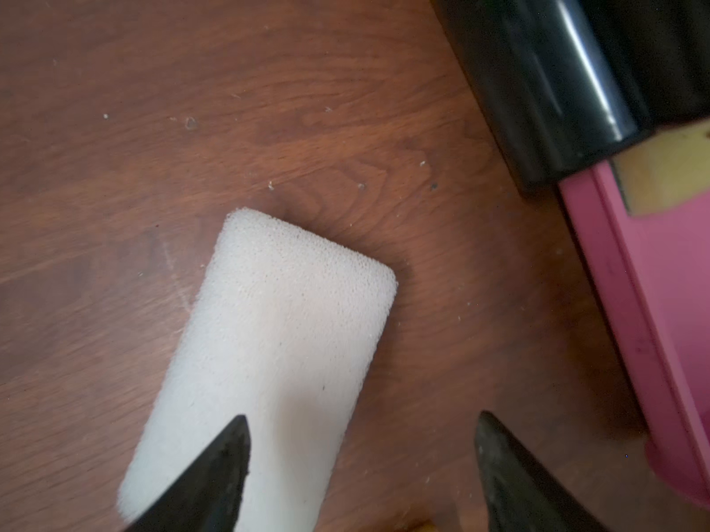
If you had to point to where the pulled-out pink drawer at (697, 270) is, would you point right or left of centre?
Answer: right
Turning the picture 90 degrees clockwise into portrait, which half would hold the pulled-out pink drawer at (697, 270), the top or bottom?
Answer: bottom
